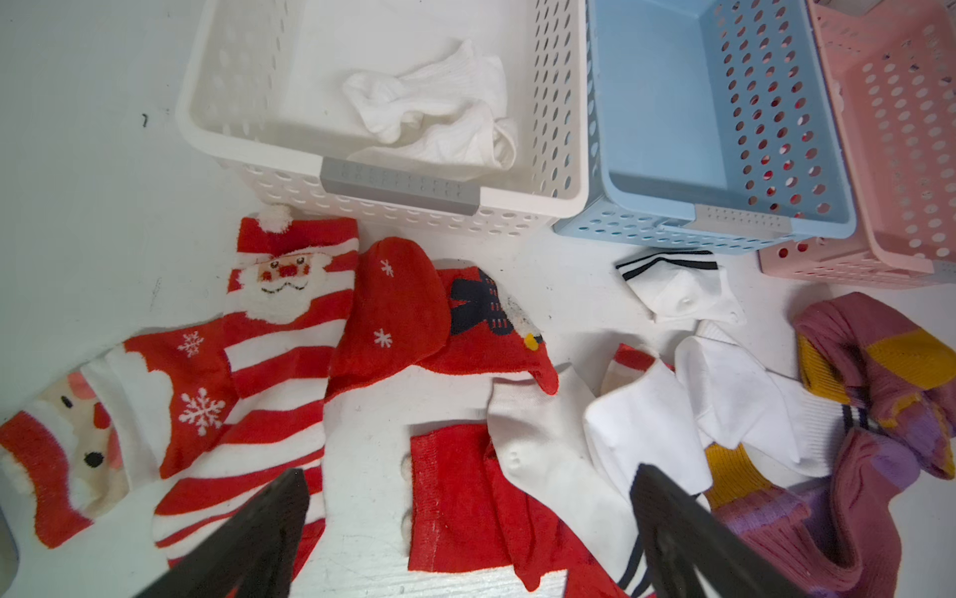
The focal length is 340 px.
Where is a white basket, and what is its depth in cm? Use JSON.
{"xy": [267, 113], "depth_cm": 23.0}
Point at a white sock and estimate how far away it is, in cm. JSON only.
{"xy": [463, 79], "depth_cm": 24.9}
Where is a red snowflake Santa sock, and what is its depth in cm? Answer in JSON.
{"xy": [496, 343], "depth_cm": 21.1}
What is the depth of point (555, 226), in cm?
27.2
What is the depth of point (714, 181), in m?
0.331
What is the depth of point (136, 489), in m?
0.185
